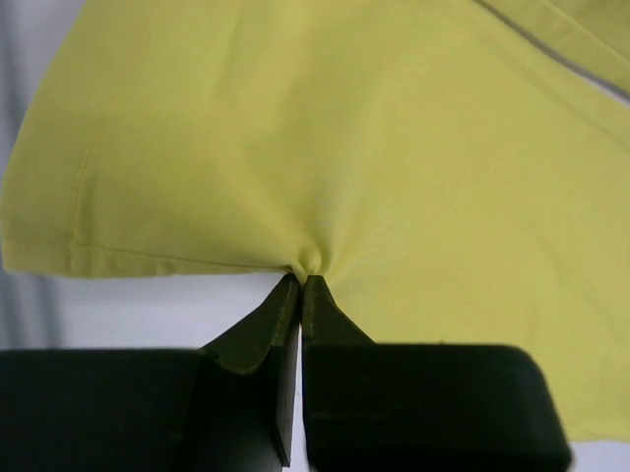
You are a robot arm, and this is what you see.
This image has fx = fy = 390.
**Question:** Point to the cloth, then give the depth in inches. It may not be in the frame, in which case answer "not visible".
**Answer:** (315, 147), 7.7 in

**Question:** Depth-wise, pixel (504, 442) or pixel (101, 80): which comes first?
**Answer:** pixel (504, 442)

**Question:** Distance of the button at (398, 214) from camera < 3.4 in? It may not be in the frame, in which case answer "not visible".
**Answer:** not visible

